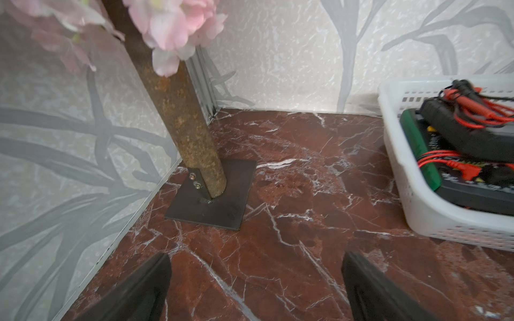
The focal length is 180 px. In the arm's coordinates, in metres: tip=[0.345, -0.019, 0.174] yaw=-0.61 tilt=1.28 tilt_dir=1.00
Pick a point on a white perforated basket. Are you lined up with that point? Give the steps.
White perforated basket: pixel (443, 228)
Spot straight below the gripper: (274, 316)
Error right in the picture: about 0.195 m
Error up in the picture: about 0.061 m
Picture right, in the arm's axes = (cos(yaw), sin(yaw)) = (cos(-0.61), sin(-0.61)) = (0.820, -0.573)
Picture up, in the arm's axes = (-sin(yaw), cos(yaw)) = (0.573, 0.820)
Move = error right * picture right + error up * picture up = 0.195 * (0.820, -0.573) + 0.061 * (0.573, 0.820) = (0.195, -0.062) m
New position = tip + move = (0.345, -0.019) + (0.195, -0.062) = (0.540, -0.081) m
Length of the move = sqrt(0.195^2 + (-0.062)^2) = 0.205 m
Lined up (within 0.02 m)? 0.205 >= 0.02, so no
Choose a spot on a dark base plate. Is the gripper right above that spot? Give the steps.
Dark base plate: pixel (220, 213)
Spot straight below the gripper: (274, 316)
Error right in the picture: about -0.081 m
Error up in the picture: about 0.130 m
Picture right, in the arm's axes = (cos(yaw), sin(yaw)) = (cos(-0.61), sin(-0.61)) = (0.820, -0.573)
Picture up, in the arm's axes = (-sin(yaw), cos(yaw)) = (0.573, 0.820)
Move = error right * picture right + error up * picture up = -0.081 * (0.820, -0.573) + 0.130 * (0.573, 0.820) = (0.008, 0.153) m
New position = tip + move = (0.345, -0.019) + (0.008, 0.153) = (0.353, 0.134) m
Length of the move = sqrt(0.008^2 + 0.153^2) = 0.153 m
Lined up (within 0.02 m)? 0.153 >= 0.02, so no
